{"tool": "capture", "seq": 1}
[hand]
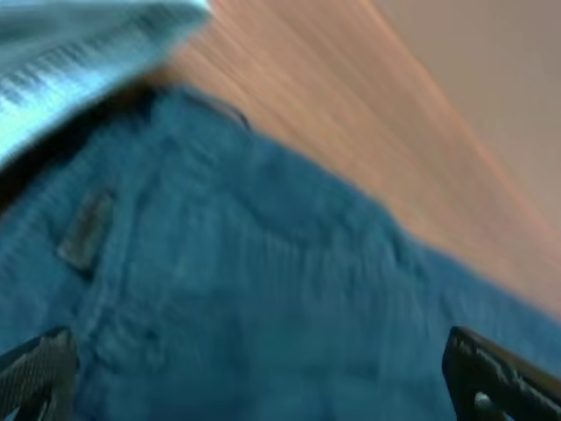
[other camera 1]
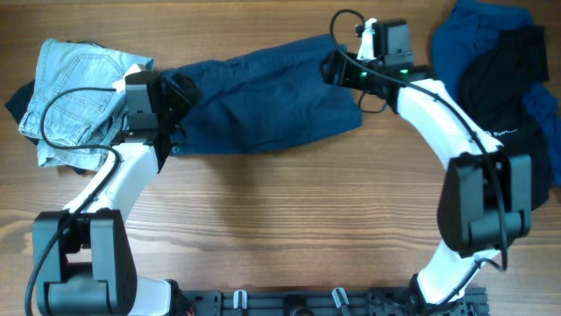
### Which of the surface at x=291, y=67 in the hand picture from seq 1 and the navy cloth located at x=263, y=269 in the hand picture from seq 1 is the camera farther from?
surface at x=291, y=67 in the hand picture from seq 1

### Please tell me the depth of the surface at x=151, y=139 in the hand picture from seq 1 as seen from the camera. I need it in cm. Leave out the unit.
19.9

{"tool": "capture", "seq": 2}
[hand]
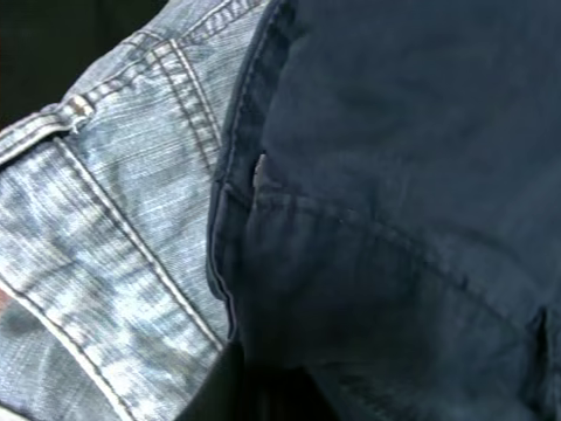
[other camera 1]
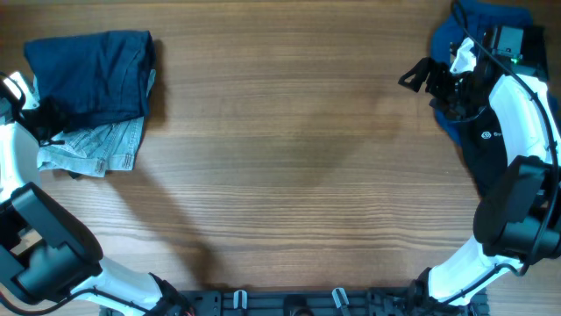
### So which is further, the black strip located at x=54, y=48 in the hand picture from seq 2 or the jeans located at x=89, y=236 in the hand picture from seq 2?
black strip

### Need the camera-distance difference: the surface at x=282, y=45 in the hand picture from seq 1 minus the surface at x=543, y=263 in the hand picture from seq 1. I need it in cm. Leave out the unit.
-15.0

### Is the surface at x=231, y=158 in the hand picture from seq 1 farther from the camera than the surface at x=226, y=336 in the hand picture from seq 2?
Yes.

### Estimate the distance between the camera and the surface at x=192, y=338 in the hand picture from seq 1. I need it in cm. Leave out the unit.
18.8

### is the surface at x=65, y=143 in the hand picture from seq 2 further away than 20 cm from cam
No.

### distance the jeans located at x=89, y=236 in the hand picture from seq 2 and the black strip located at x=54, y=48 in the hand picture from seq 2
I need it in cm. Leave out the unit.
10.2

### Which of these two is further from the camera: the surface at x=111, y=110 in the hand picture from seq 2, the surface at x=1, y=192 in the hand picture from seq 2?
surface at x=111, y=110 in the hand picture from seq 2

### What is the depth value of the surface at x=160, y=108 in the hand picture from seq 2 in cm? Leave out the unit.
16.1

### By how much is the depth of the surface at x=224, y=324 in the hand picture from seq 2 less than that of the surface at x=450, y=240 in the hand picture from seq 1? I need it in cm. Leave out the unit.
16.9

